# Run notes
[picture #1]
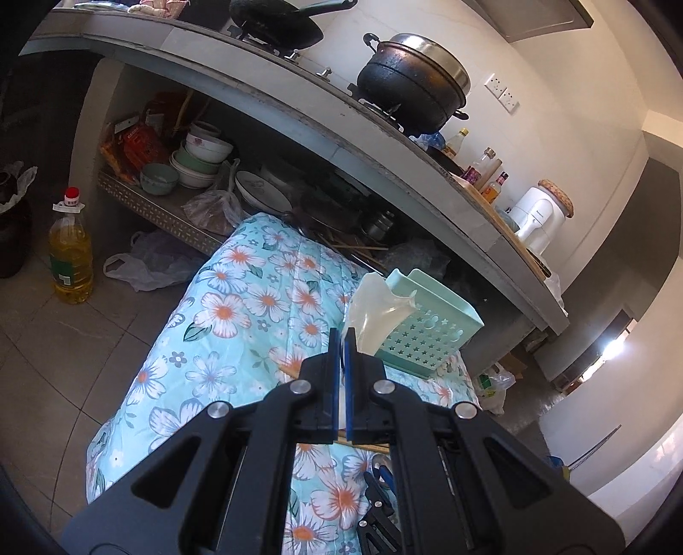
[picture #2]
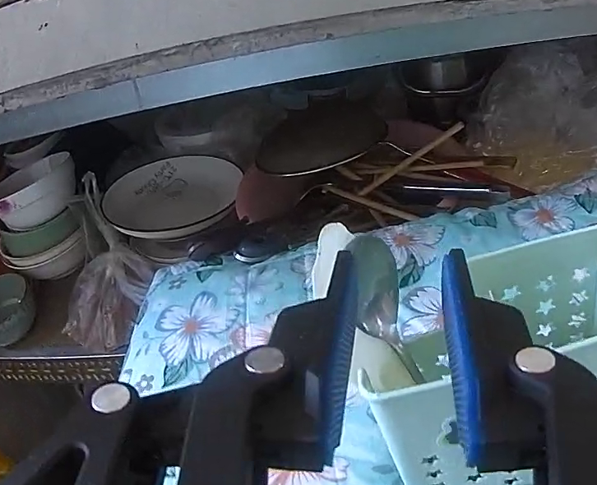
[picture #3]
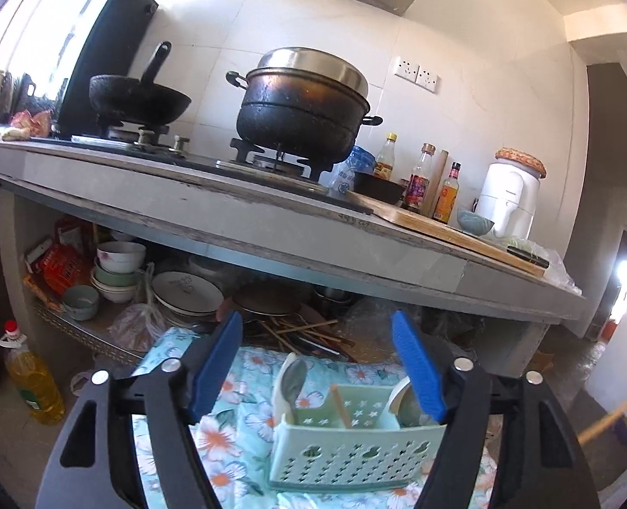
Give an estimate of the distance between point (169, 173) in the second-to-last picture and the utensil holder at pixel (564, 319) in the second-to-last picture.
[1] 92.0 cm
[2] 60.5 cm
2
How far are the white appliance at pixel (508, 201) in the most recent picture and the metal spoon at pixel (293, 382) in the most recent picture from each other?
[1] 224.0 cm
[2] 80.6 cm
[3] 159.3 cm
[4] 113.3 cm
2
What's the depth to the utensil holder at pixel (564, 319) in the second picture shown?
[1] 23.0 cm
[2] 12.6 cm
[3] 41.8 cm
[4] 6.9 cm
1
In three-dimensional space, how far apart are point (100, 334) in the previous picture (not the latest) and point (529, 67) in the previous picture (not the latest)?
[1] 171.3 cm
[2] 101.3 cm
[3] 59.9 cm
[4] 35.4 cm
3
